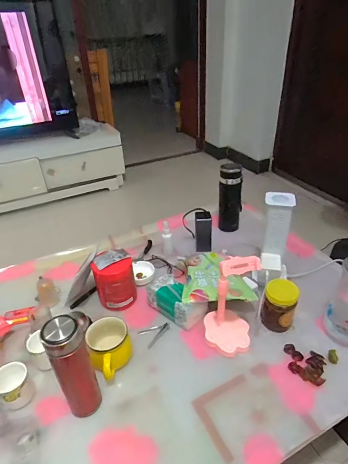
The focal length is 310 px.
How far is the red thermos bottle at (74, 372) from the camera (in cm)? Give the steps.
Edge pixels: (54, 317), (95, 412)
True size ≈ 18.8 cm
Size in the image = √((95 - 54)² + (412 - 317)²) = 103 px
Distance = focal length × true size / size in the image = 310 × 18.8 / 103 = 56.6 cm
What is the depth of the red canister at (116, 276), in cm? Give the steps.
Edge pixels: (109, 250), (118, 311)
True size ≈ 16.2 cm
Size in the image = √((118 - 109)² + (311 - 250)²) = 62 px
Distance = focal length × true size / size in the image = 310 × 16.2 / 62 = 81.0 cm
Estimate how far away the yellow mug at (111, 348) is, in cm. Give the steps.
Edge pixels: (108, 316), (108, 381)
True size ≈ 14.1 cm
Size in the image = 381 - 316 = 65 px
Distance = focal length × true size / size in the image = 310 × 14.1 / 65 = 67.2 cm
